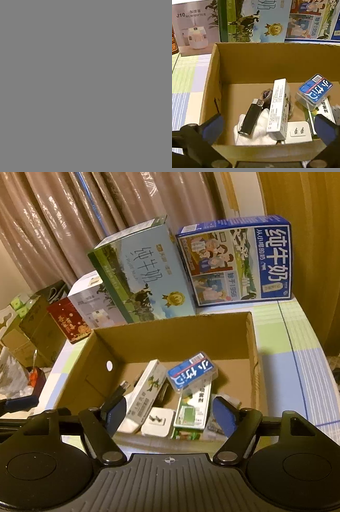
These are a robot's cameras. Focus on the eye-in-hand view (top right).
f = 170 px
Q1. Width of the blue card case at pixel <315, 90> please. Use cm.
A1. Roughly 5.6 centimetres.

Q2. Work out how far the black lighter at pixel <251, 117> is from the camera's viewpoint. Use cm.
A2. Roughly 29.4 centimetres.

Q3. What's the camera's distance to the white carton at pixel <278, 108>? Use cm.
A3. Roughly 30.9 centimetres.

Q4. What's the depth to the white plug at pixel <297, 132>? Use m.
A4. Roughly 0.312 metres.

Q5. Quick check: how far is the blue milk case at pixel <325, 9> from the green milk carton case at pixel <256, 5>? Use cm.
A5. Roughly 23.6 centimetres.

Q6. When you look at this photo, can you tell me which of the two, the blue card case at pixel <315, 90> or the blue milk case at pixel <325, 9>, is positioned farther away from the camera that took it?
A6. The blue milk case.

